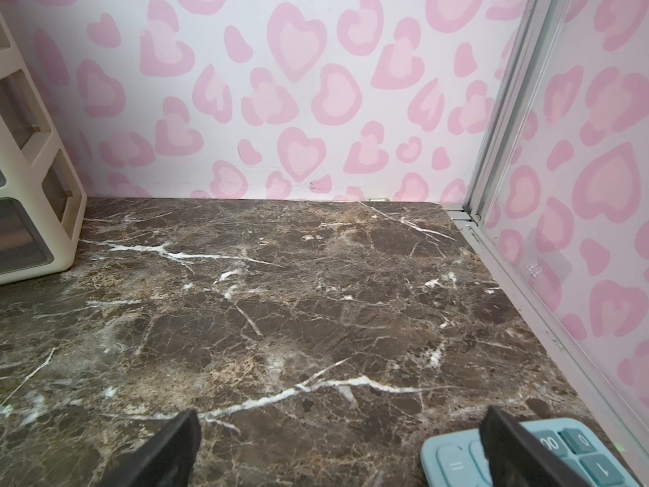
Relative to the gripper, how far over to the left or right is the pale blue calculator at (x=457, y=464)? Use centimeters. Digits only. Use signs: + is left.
-7.0

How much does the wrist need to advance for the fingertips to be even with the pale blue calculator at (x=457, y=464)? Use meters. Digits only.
0.044

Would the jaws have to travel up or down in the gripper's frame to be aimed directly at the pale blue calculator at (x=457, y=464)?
down

